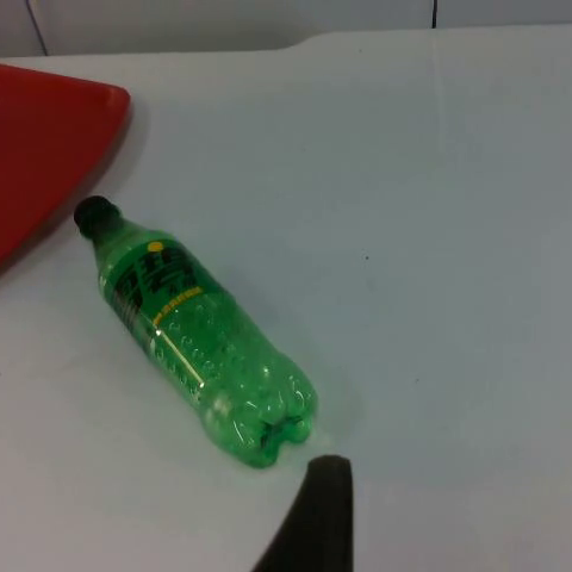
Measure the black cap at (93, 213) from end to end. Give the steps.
True size ≈ 2.8 cm
Edges: (78, 225), (109, 201)
Size in pixels = √((109 - 78)² + (225 - 201)²) = 39 px
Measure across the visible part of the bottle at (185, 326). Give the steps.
True size ≈ 6.3 cm
Edges: (148, 355), (229, 293)
Size in pixels = √((229 - 148)² + (355 - 293)²) = 102 px
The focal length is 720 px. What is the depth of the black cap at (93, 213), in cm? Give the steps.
Distance = focal length · true size / size in pixels = 720 · 2.8 / 39 = 51.7 cm
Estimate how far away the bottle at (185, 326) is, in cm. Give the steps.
Distance = focal length · true size / size in pixels = 720 · 6.3 / 102 = 44.5 cm
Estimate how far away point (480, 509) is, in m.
0.405
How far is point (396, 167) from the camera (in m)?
0.593
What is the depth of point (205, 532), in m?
0.405
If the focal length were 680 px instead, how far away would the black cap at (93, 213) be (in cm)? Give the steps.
Distance = focal length · true size / size in pixels = 680 · 2.8 / 39 = 48.8 cm
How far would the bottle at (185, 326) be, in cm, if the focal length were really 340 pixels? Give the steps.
Distance = focal length · true size / size in pixels = 340 · 6.3 / 102 = 21.0 cm
